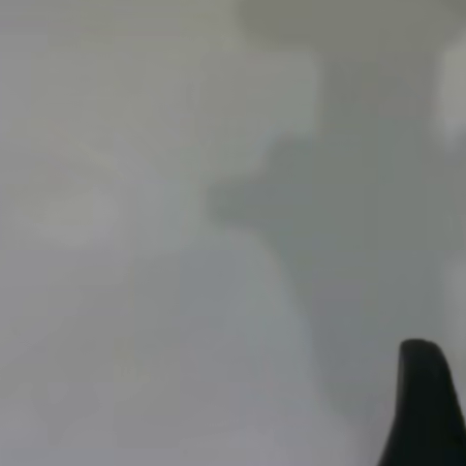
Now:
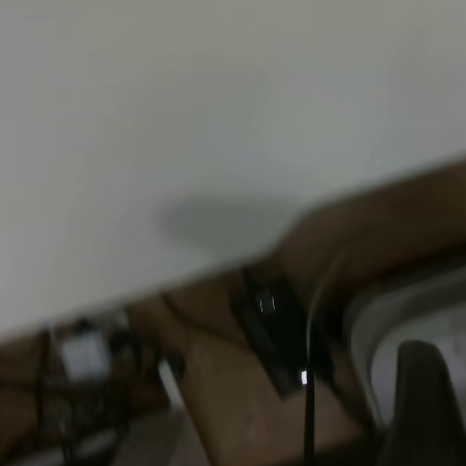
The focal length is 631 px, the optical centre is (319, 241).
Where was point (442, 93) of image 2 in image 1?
out of view
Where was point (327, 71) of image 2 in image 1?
out of view
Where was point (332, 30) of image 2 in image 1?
out of view
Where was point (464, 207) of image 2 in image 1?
out of view
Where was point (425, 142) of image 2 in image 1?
out of view
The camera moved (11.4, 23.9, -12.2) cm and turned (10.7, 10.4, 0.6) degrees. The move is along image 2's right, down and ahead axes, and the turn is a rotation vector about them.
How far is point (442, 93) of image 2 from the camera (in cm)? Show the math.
Match in image 1: out of view, so can't triangulate
Estimated depth ≈ 45.9 cm
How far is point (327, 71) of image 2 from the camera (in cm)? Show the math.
Match in image 1: out of view, so can't triangulate
Estimated depth ≈ 45.0 cm
